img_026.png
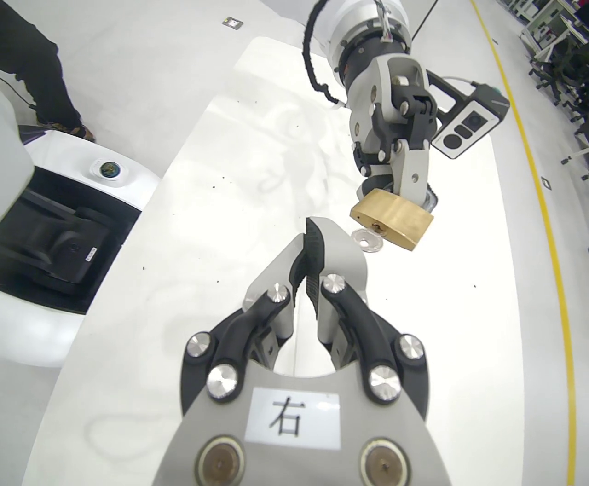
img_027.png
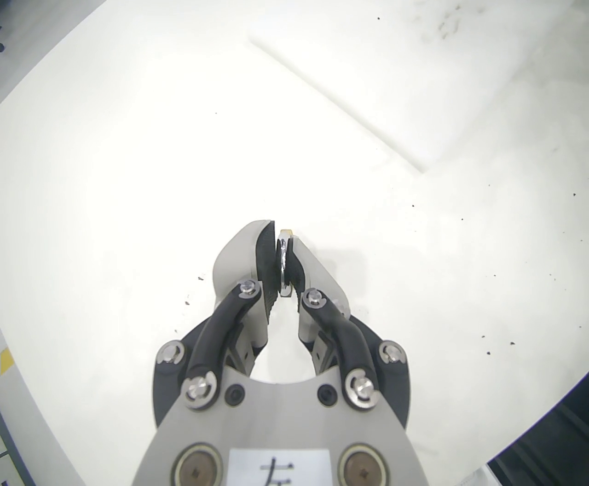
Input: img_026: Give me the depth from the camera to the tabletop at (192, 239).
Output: 28.1 centimeters.
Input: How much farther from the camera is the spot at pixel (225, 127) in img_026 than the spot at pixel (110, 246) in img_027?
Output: 16.4 centimeters.
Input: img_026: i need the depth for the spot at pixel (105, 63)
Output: 122.4 centimeters.
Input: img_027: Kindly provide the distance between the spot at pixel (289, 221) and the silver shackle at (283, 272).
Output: 7.2 centimeters.
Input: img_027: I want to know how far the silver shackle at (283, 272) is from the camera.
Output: 11.5 centimeters.
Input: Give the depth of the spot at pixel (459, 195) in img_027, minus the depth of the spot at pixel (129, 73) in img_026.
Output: -105.5 centimeters.
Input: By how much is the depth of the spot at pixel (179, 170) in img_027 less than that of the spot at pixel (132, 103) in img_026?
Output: 96.0 centimeters.
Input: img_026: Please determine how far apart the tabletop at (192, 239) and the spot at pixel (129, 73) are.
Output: 161.8 centimeters.
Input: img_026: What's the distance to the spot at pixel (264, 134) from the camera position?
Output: 36.7 centimeters.
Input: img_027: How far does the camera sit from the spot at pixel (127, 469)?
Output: 18.3 centimeters.
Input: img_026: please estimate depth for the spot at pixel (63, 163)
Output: 44.4 centimeters.
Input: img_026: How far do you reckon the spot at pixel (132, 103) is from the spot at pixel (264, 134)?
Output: 129.8 centimeters.
